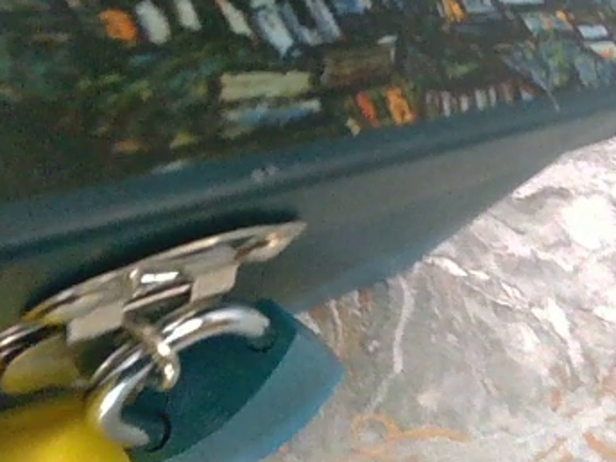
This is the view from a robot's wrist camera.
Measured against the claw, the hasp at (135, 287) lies left.
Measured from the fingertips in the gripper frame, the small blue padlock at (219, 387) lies 22 mm to the left, 10 mm up and 5 mm back.
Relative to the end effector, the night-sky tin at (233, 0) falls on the left.
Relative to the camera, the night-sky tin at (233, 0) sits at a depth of 65 mm.
